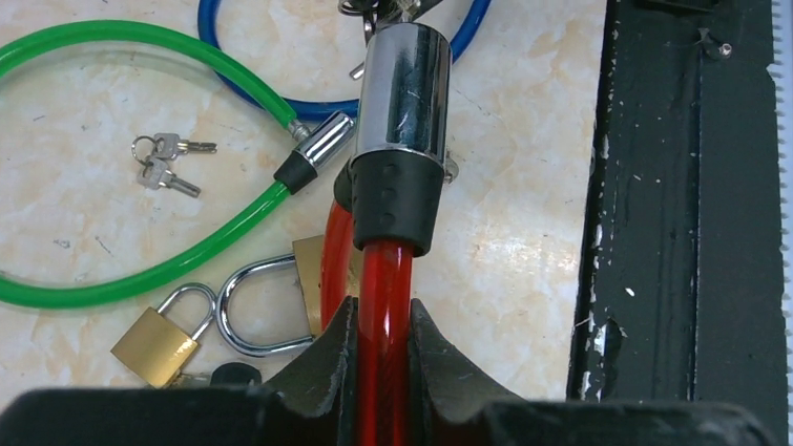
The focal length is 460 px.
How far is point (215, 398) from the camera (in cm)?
3.5
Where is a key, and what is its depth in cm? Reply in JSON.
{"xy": [171, 144], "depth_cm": 28.9}
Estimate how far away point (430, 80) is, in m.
0.12
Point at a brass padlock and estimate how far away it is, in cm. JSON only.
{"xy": [155, 346], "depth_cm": 24.5}
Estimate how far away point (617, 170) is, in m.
0.30
